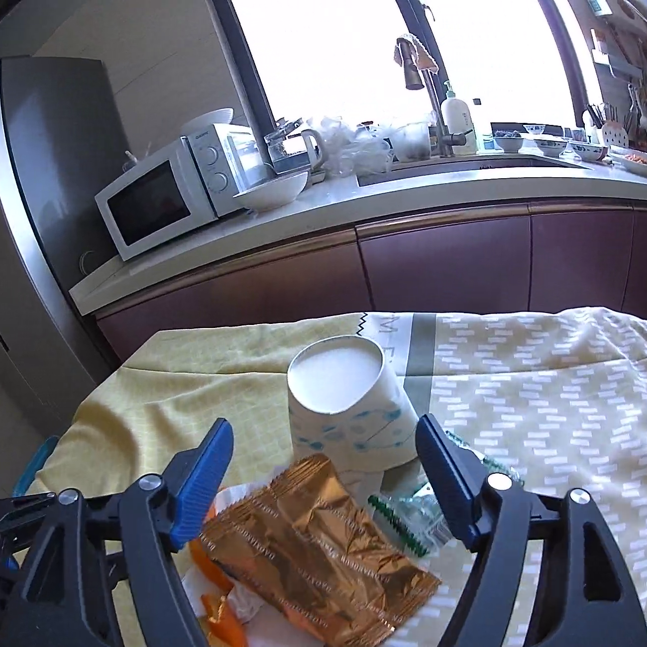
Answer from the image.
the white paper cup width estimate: 2.5 inches
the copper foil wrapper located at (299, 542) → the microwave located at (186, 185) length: 30.1 inches
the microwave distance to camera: 24.4 inches
